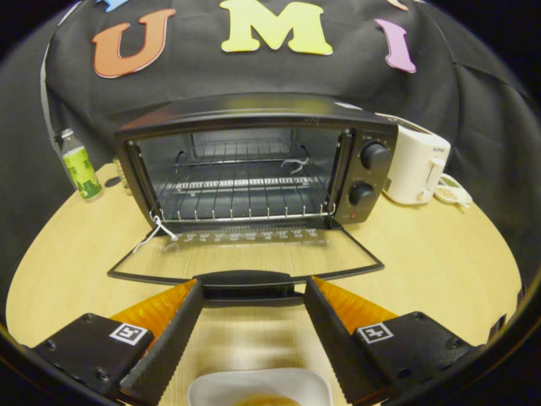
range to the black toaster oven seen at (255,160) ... 43.0 cm.
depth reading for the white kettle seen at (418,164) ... 30.4 cm.
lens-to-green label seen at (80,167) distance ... 30.3 cm.
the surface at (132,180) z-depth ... 21.1 cm.
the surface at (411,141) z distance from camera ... 28.9 cm.
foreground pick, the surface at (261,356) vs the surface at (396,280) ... The surface at (261,356).
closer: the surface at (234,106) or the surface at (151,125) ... The surface at (151,125).
